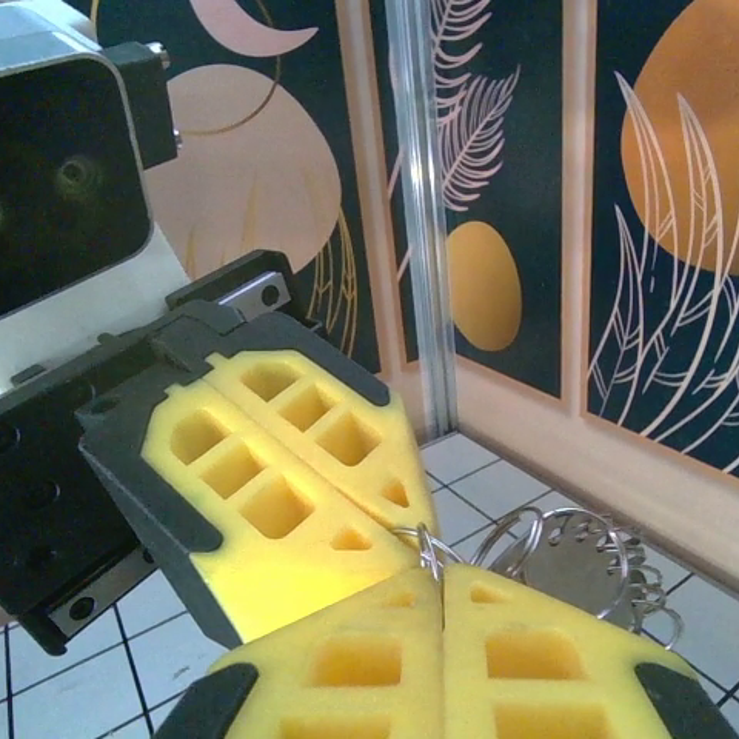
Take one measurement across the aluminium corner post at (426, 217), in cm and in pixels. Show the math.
Real size: about 5.3 cm
Edge pixels: (406, 219), (444, 216)
Size in pixels = sqrt((444 - 406)^2 + (219 - 216)^2) = 38 px
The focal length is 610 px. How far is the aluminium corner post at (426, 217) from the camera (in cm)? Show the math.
Depth = focal length * real size / size in pixels = 610 * 5.3 / 38 = 85.1 cm
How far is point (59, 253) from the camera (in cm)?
11.4
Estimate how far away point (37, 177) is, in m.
0.104
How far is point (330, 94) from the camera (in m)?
0.736
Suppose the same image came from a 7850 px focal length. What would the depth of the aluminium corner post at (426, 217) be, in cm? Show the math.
Depth = focal length * real size / size in pixels = 7850 * 5.3 / 38 = 1094.9 cm
